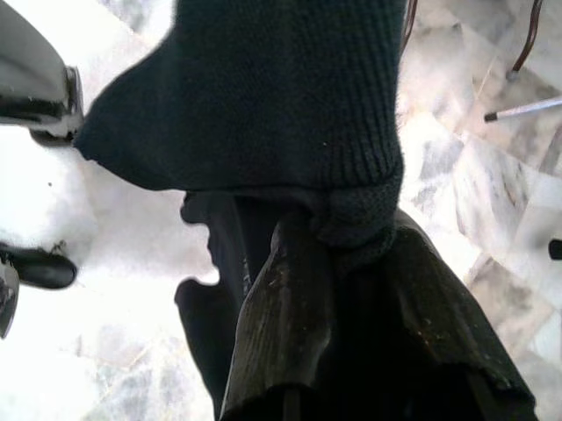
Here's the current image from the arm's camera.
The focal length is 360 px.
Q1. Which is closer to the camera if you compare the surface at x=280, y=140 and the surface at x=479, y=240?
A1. surface at x=280, y=140

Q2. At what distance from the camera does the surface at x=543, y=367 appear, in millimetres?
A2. 1012

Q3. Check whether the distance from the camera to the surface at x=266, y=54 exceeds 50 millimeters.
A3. Yes.

